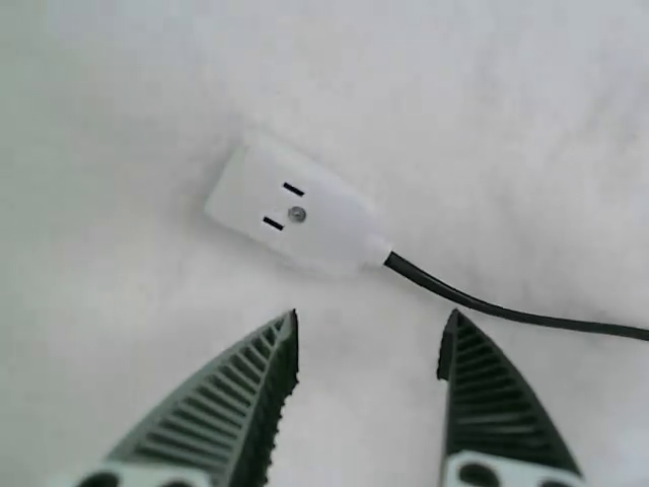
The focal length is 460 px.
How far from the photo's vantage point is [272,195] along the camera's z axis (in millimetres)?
122

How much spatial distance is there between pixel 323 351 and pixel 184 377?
5.0 centimetres

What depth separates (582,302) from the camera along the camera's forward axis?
0.15 meters

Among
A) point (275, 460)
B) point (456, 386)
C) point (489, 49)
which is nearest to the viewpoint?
point (456, 386)

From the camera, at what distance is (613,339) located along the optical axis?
157 millimetres

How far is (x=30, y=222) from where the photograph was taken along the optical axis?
0.14 metres

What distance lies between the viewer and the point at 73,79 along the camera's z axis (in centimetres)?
12.7

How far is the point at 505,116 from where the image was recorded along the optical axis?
0.13 meters

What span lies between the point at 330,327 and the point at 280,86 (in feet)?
0.25

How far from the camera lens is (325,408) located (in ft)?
0.55

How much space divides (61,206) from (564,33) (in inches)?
5.84

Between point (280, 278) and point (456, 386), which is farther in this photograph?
point (280, 278)

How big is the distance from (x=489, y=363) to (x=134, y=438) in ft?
0.23

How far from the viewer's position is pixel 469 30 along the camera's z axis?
119mm

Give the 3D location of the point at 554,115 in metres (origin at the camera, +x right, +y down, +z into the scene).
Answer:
(0.065, -0.034, 0.126)

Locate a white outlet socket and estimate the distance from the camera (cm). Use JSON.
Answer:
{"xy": [294, 217], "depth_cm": 12.5}

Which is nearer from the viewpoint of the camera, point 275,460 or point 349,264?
point 349,264

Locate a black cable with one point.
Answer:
[476, 305]

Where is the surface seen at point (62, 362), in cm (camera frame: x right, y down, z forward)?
(-8.7, 4.3, 16.0)
